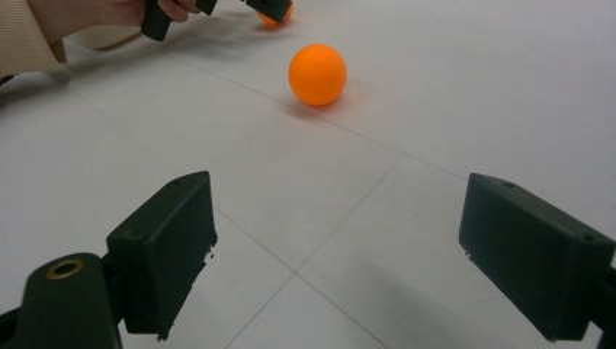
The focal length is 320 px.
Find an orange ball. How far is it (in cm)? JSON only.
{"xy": [317, 69], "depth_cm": 20.0}
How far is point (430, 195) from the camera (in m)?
0.161
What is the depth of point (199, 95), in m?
0.263
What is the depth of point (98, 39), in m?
0.347
